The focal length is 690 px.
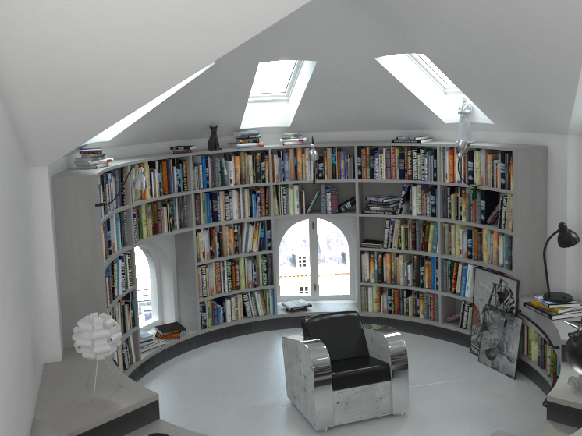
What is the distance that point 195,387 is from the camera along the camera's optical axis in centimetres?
639

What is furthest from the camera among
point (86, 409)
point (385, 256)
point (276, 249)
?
point (276, 249)

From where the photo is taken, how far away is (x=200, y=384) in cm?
645

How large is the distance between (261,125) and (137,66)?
4.03 metres

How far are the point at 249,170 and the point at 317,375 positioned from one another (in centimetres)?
274

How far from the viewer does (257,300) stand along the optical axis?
7722mm

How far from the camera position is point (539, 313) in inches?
236

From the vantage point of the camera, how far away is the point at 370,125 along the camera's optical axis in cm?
763

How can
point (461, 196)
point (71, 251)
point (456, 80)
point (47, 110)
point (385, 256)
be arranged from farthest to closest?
point (385, 256)
point (461, 196)
point (456, 80)
point (71, 251)
point (47, 110)

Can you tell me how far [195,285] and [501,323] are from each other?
3028 millimetres

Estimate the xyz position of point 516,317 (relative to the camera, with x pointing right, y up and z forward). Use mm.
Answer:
(2026, -883, 6395)

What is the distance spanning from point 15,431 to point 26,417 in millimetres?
438

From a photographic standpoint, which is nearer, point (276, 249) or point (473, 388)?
point (473, 388)

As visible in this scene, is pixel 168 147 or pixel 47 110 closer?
pixel 47 110

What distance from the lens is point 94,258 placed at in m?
5.42

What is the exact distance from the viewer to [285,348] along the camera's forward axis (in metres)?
5.98

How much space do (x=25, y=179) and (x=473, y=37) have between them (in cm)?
333

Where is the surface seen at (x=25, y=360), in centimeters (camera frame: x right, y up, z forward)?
(-157, -84, 410)

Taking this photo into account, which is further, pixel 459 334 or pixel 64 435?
pixel 459 334

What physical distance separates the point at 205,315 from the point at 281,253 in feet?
84.5

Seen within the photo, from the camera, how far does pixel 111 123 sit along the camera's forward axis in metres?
4.33

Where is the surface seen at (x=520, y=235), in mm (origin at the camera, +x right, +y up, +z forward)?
(2088, -150, 6421)

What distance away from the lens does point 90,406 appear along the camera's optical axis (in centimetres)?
445
